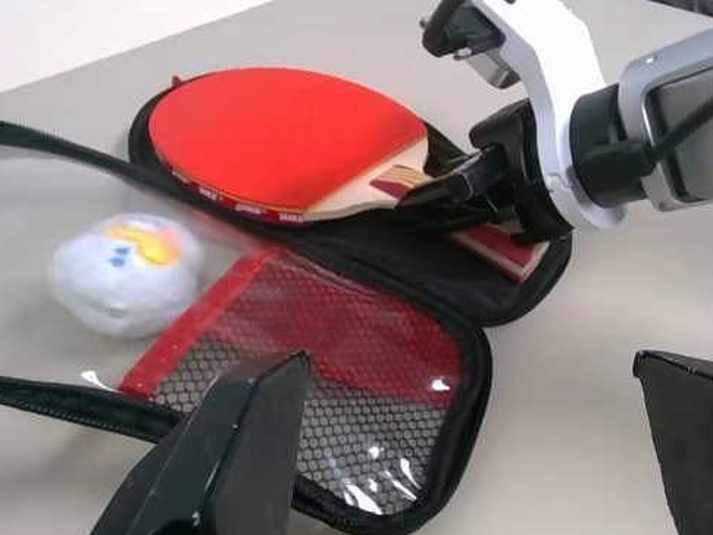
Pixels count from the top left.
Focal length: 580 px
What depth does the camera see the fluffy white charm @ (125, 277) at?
9.1 inches.
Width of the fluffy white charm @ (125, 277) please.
2.2 inches.
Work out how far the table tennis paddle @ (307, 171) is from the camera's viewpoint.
12.6 inches.
